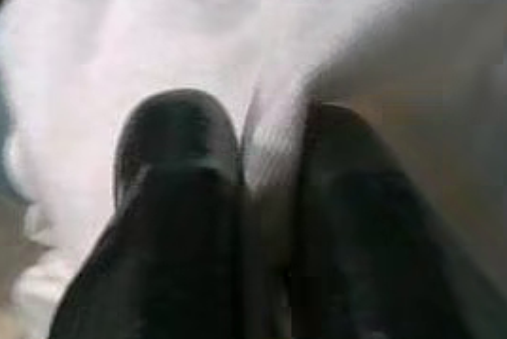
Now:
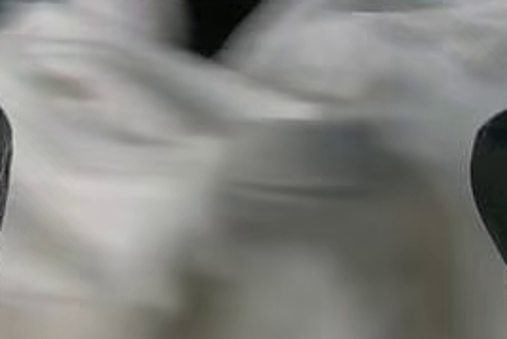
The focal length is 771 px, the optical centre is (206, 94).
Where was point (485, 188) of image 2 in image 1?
on the gripper
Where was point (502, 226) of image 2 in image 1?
on the gripper
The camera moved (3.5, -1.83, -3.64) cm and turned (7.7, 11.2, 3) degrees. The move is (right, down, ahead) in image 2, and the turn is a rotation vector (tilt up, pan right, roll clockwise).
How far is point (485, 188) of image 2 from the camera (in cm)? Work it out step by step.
In image 1: it moves with the camera, so can't triangulate
Depth by eye ≈ 10.3 cm
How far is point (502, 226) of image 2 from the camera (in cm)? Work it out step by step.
In image 1: it moves with the camera, so can't triangulate
Depth by eye ≈ 9.9 cm
